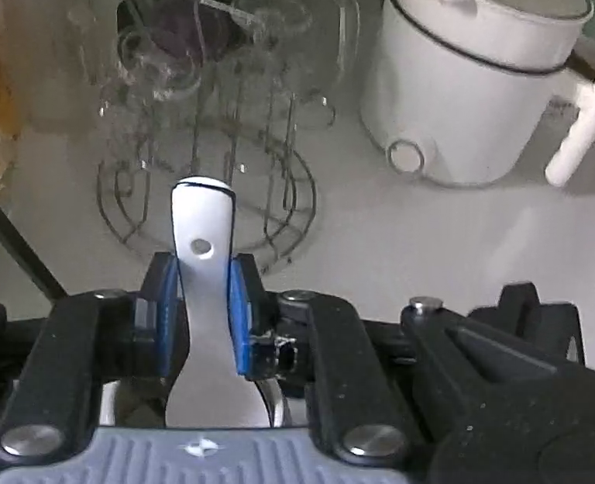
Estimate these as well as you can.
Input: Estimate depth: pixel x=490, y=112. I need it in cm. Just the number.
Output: 44
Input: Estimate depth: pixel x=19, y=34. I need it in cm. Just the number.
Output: 40
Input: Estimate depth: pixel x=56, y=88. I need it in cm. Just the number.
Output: 44
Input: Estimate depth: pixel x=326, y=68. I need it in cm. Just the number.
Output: 46
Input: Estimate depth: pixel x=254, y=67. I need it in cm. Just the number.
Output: 42
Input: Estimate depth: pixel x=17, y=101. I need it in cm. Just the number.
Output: 44
